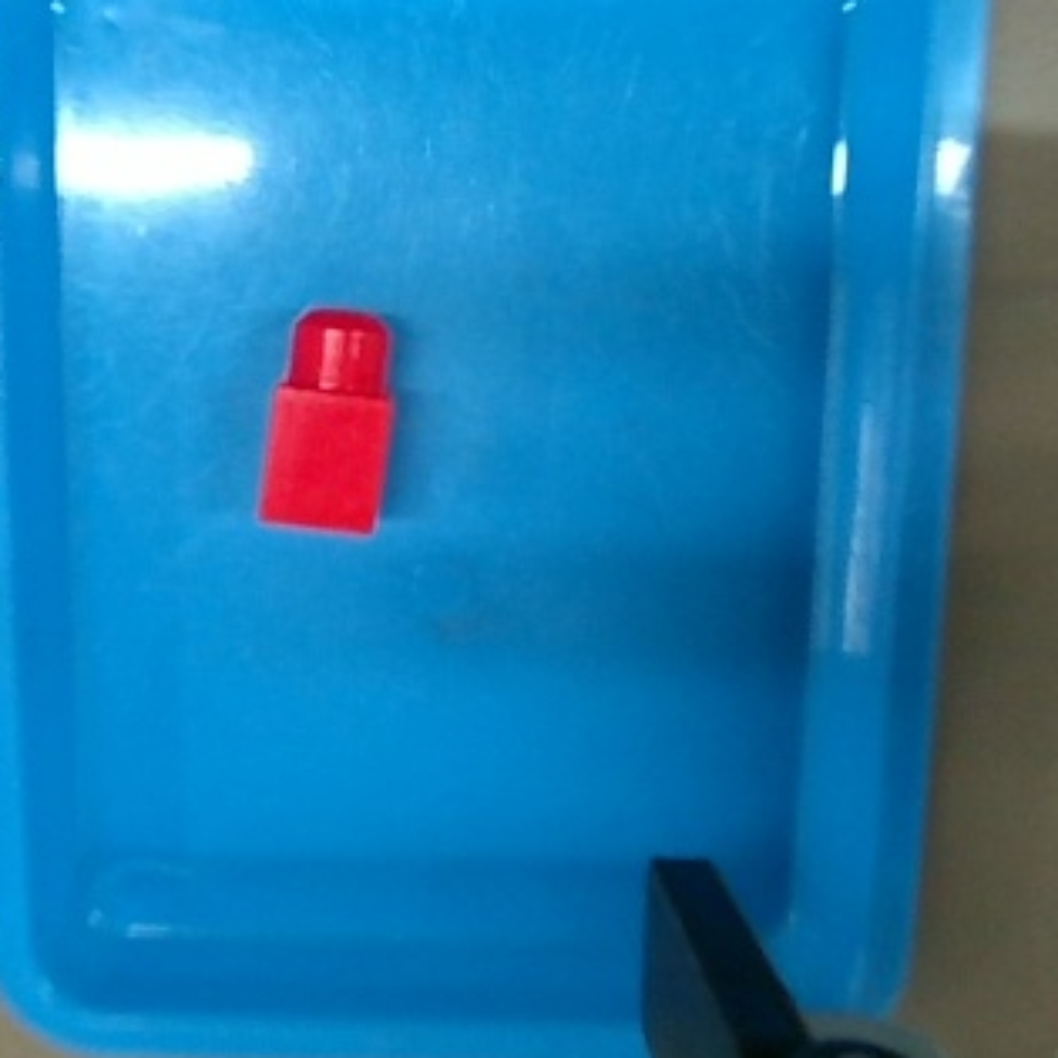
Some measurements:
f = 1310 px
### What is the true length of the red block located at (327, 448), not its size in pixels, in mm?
Measured end to end, the red block located at (327, 448) is approximately 57 millimeters.

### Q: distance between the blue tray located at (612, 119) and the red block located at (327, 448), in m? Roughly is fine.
In the real scene, the blue tray located at (612, 119) and the red block located at (327, 448) are separated by 0.12 meters, point to point.

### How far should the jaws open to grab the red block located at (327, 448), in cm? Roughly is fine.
The red block located at (327, 448) is approximately 3 centimeters in width.

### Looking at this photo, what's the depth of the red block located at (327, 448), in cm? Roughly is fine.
In camera coordinates, the red block located at (327, 448) has a depth of 34 centimeters.

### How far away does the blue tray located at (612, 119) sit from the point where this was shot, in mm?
The blue tray located at (612, 119) has a depth from the camera of 351 millimeters.

